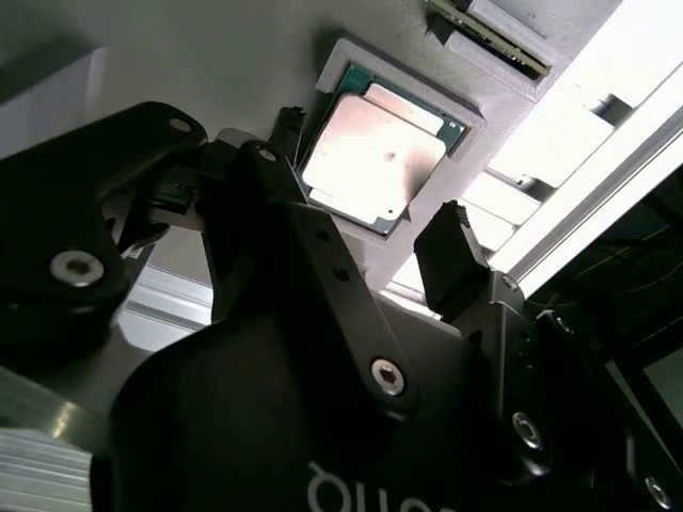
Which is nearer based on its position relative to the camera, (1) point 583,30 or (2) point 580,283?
(1) point 583,30

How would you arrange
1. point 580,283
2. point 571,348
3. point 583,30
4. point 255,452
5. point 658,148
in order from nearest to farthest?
point 255,452 < point 571,348 < point 583,30 < point 658,148 < point 580,283

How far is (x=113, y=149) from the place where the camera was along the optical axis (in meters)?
0.086

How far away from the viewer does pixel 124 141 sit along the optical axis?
8.9cm

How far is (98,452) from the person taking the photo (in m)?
0.060

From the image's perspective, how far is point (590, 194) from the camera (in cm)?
18.5

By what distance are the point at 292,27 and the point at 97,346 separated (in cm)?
11.5

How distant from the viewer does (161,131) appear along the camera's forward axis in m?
0.098

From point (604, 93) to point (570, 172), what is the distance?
33 mm

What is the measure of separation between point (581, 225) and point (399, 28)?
124mm

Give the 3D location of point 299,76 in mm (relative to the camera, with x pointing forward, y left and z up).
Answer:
(146, 14, 62)

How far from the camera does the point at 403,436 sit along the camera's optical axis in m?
0.069

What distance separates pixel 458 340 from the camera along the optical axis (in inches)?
3.80

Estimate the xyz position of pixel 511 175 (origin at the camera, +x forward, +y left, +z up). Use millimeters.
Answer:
(180, -74, 34)

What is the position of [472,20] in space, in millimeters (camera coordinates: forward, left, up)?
(112, -36, 63)

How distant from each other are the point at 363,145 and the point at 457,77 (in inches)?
1.55

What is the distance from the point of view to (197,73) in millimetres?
145

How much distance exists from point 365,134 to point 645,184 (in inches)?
5.01

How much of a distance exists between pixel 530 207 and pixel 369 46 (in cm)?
10.3

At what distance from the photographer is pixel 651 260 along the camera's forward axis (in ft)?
4.097

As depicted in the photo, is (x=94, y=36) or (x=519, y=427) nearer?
(x=519, y=427)

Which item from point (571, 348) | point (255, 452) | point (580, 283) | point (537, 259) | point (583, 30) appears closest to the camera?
point (255, 452)

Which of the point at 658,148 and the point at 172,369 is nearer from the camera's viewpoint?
the point at 172,369
